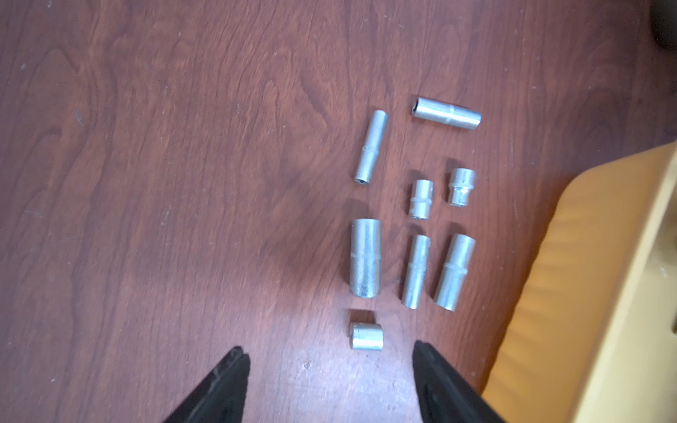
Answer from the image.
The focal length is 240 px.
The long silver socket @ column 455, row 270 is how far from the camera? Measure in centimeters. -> The long silver socket @ column 455, row 270 sits about 15.9 centimeters away.
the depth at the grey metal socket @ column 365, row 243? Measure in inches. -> Estimated at 5.9 inches.
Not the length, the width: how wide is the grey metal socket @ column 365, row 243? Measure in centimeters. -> Around 1.9 centimeters, I'd say.
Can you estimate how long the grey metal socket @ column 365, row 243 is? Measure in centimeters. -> Somewhere around 4.6 centimeters.
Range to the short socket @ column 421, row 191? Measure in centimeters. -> Roughly 16.0 centimeters from the viewpoint.
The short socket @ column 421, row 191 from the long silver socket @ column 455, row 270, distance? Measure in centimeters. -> approx 5.5 centimeters
